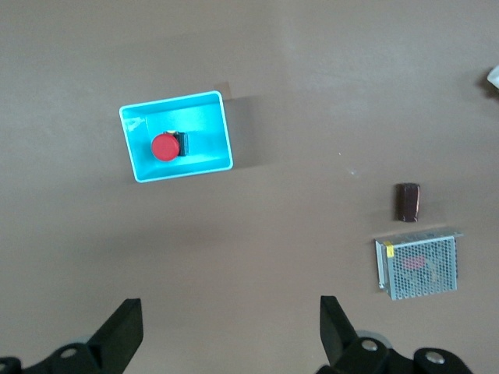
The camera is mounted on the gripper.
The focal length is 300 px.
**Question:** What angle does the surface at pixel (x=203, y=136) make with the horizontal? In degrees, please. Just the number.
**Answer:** 2

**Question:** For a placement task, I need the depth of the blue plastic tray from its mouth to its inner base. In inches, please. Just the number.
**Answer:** 2.7

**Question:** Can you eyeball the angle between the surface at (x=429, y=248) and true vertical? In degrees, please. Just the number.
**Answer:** 87

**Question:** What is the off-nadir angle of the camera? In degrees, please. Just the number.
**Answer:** 12

